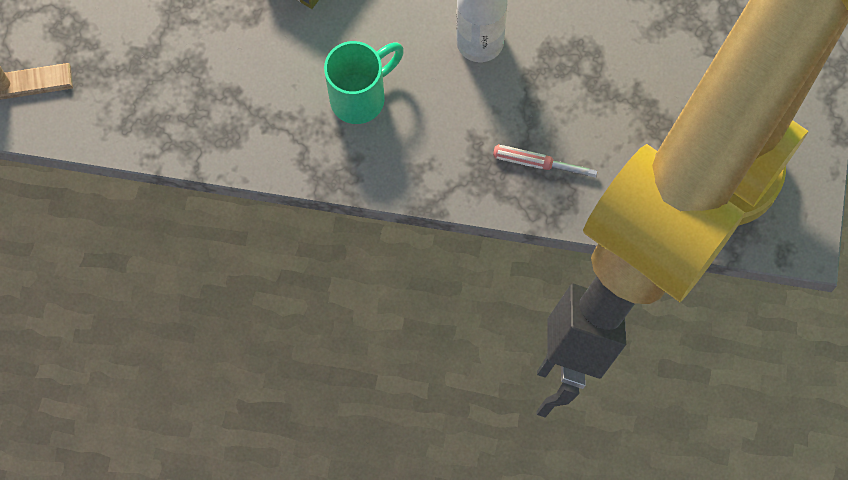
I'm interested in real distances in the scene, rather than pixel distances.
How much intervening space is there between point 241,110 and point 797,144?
64.1 cm

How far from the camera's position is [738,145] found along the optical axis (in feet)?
4.494

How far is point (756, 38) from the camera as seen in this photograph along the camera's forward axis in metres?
1.335

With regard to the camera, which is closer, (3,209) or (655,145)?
(655,145)

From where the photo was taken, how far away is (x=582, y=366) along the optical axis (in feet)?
5.046

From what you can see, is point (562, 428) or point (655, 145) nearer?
point (655, 145)

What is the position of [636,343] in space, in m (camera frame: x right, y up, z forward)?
(0.351, -0.171, 2.613)

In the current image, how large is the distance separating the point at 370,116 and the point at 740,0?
0.469m

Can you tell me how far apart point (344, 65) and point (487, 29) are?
0.573 feet

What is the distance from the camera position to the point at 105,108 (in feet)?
6.131

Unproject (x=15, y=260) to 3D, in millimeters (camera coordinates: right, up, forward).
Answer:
(-689, -35, 2670)

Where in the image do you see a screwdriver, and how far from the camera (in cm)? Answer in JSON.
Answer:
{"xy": [538, 160], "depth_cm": 182.4}

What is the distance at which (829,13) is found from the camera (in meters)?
1.314

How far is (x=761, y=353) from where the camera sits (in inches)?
102.57

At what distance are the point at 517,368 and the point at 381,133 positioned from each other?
2.771 feet

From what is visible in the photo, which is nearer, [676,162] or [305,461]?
[676,162]

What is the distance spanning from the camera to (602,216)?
1.419 meters

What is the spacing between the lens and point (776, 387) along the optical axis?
258.8cm
